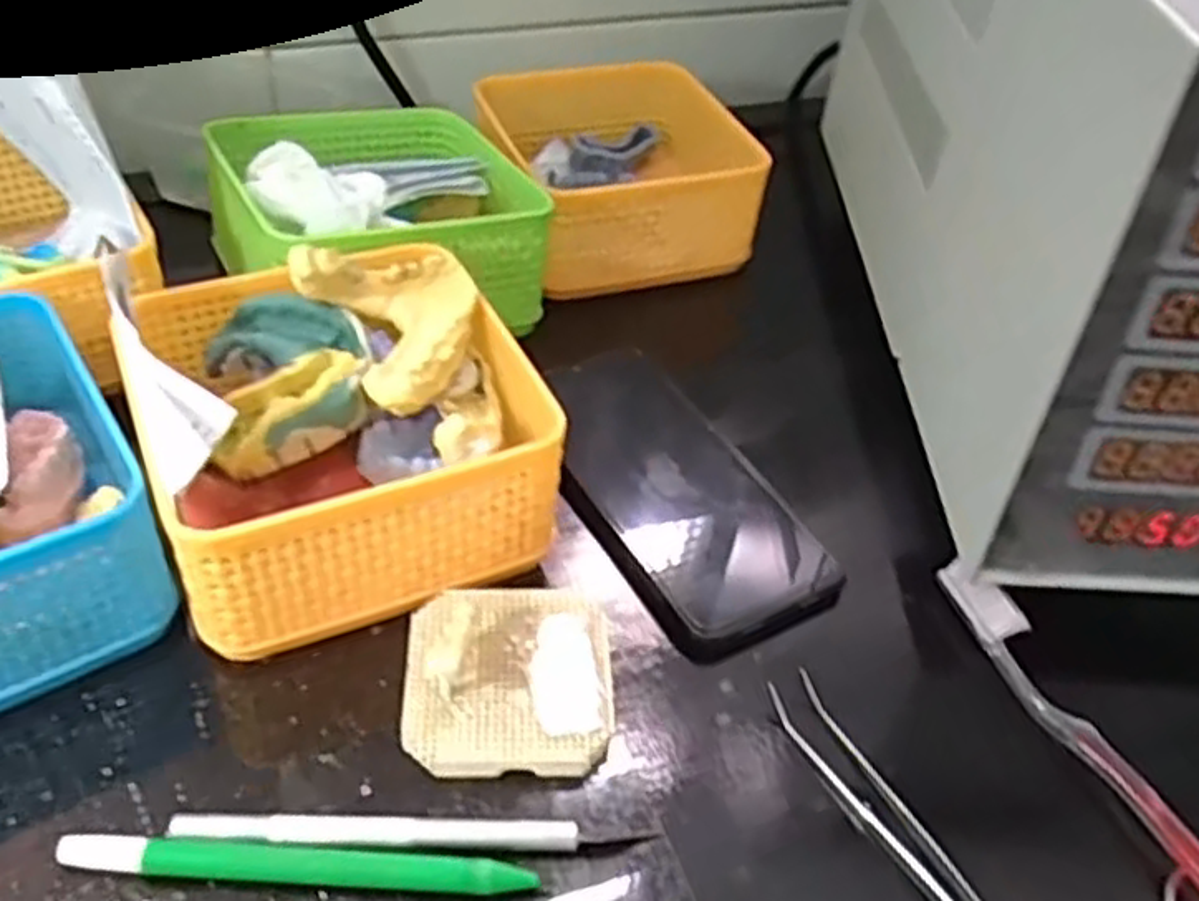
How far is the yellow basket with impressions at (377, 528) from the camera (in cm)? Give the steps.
Opposite edges: (133, 428), (566, 428)
Physical size across the line of sight ≈ 15.6 cm
Size in pixels = 566 - 133 = 433 px
Focal length ≈ 1030 px
Distance = focal length * physical size / size in pixels = 1030 * 15.6 / 433 = 37.1 cm
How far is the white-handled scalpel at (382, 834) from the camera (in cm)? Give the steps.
Opposite edges: (168, 824), (647, 840)
Physical size across the line of sight ≈ 13.9 cm
Size in pixels = sqrt((647 - 168)^2 + (840 - 824)^2) = 479 px
Distance = focal length * physical size / size in pixels = 1030 * 13.9 / 479 = 29.9 cm
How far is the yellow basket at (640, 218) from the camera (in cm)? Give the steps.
Opposite edges: (500, 149), (767, 149)
Physical size across the line of sight ≈ 14.9 cm
Size in pixels = 767 - 500 = 267 px
Distance = focal length * physical size / size in pixels = 1030 * 14.9 / 267 = 57.5 cm
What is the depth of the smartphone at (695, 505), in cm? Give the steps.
Opposite edges: (554, 369), (777, 632)
Physical size across the line of sight ≈ 14.6 cm
Size in pixels = sqrt((777 - 554)^2 + (632 - 369)^2) = 345 px
Distance = focal length * physical size / size in pixels = 1030 * 14.6 / 345 = 43.6 cm
